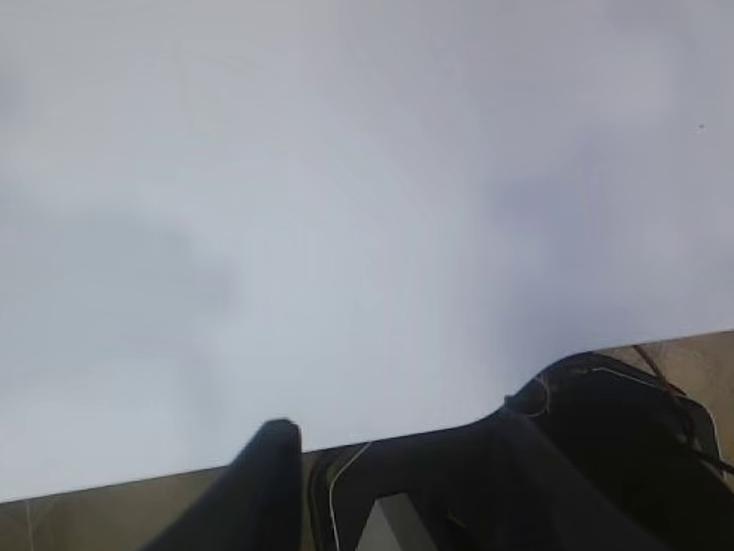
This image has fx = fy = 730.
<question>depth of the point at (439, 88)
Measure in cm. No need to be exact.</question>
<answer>34 centimeters or so.</answer>
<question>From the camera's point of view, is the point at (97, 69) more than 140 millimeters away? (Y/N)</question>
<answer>Y</answer>
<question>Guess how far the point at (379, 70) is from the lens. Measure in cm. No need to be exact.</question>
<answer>It's 34 centimeters away.</answer>
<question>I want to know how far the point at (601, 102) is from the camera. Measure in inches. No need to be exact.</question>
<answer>It's roughly 14 inches from the lens.</answer>
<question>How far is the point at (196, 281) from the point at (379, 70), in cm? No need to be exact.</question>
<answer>They're about 13 centimeters apart.</answer>
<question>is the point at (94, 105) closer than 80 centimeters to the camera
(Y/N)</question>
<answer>Y</answer>
